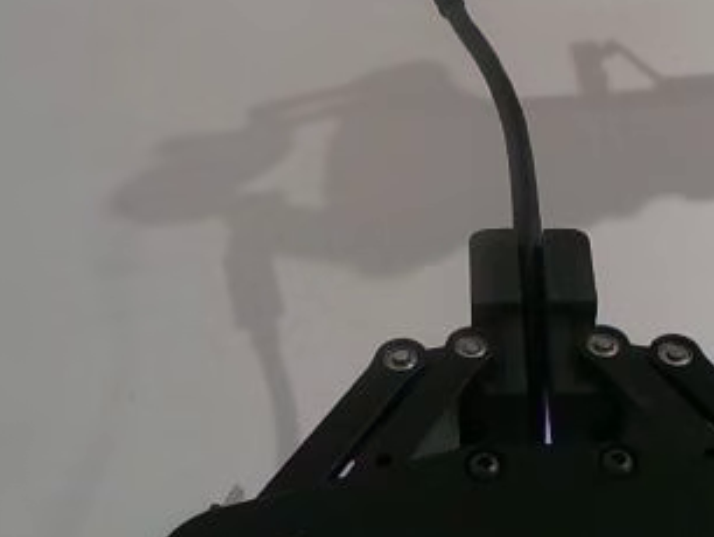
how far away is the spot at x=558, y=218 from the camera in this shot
29.9 centimeters, roughly.

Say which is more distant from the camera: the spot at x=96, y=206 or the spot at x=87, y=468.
The spot at x=96, y=206 sits farther back.

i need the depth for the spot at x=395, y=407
14.4 centimeters, roughly.

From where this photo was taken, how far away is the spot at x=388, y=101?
Depth: 34.7 centimeters.

